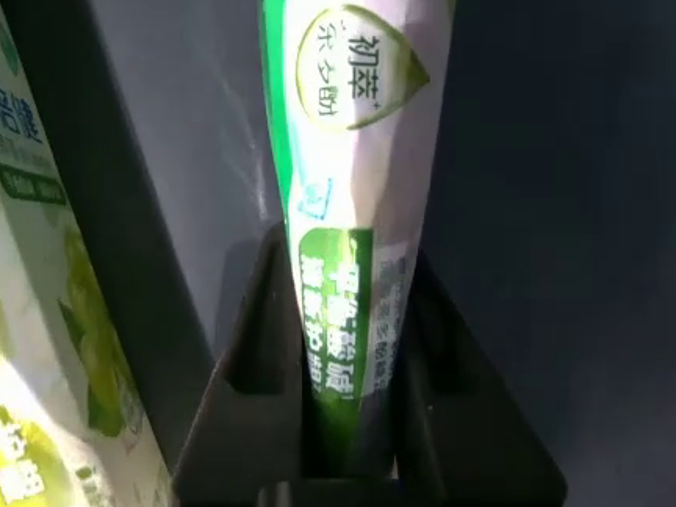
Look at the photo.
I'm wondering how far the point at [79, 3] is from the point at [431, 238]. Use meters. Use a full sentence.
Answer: The point at [79, 3] lies at a distance from the point at [431, 238] of about 0.116 meters.
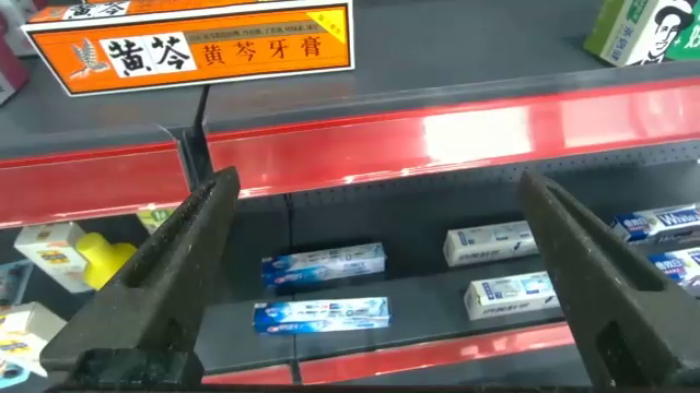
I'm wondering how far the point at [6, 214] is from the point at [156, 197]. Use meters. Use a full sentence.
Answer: The point at [6, 214] lies at a distance from the point at [156, 197] of about 0.088 meters.
